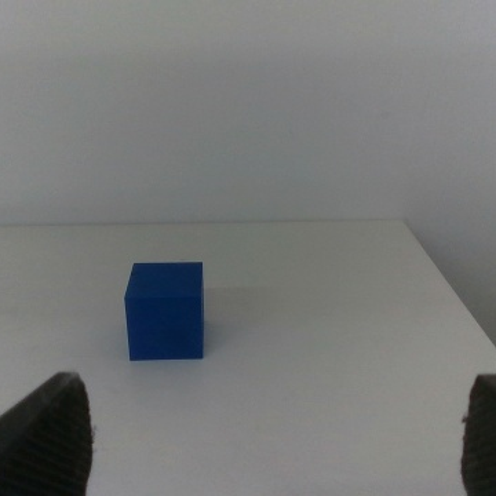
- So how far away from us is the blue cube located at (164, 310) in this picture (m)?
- Estimated at 0.407 metres.
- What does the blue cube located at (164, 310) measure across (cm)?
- Probably around 5.0 centimetres.
